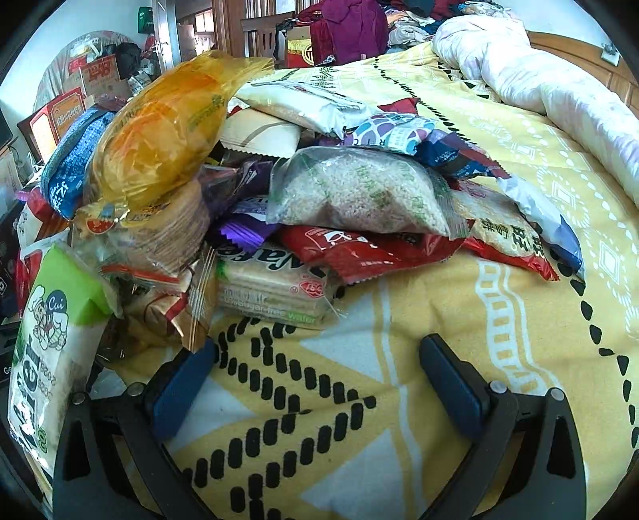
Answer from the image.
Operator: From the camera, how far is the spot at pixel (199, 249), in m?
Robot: 0.085
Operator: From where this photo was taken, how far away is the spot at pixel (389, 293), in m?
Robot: 0.105
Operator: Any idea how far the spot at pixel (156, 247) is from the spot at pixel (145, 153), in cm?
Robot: 3.2
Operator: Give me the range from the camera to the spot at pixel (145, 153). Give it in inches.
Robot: 2.3
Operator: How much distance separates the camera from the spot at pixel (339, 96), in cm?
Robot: 14.3
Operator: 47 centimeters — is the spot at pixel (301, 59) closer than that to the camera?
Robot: No.
